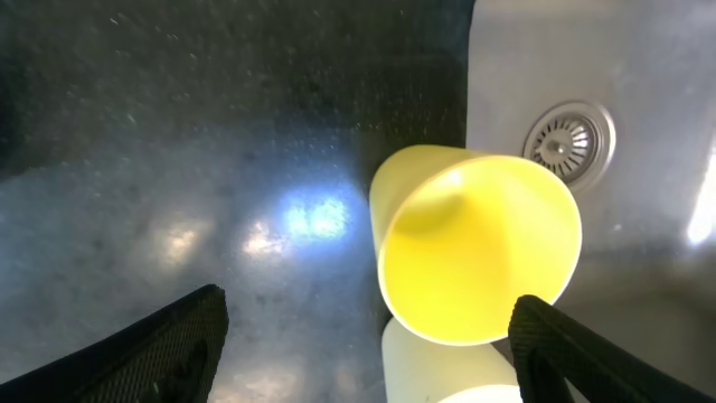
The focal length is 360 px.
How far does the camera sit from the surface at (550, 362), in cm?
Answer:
Approx. 6.5 centimetres
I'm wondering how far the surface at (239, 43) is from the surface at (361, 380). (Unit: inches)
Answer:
Approx. 8.4 inches
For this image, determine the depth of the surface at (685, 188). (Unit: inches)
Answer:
Approx. 9.5 inches
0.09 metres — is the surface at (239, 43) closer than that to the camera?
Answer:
No
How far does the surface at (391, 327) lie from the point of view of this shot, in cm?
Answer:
Approx. 22.4 centimetres
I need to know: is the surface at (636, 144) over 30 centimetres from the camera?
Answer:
No
